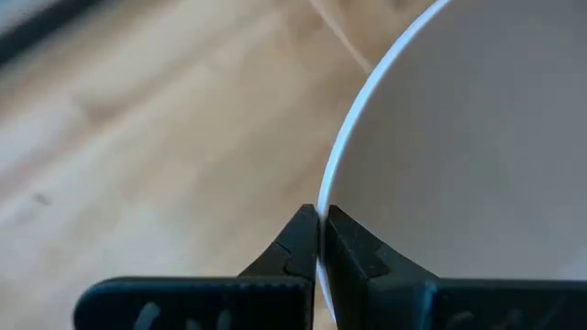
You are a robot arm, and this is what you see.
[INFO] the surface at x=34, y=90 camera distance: 27 centimetres
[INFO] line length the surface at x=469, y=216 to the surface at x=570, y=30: 8 centimetres
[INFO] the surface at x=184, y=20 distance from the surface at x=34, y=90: 15 centimetres
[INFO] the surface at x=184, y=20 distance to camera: 29 centimetres
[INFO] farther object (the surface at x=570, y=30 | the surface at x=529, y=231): the surface at x=529, y=231
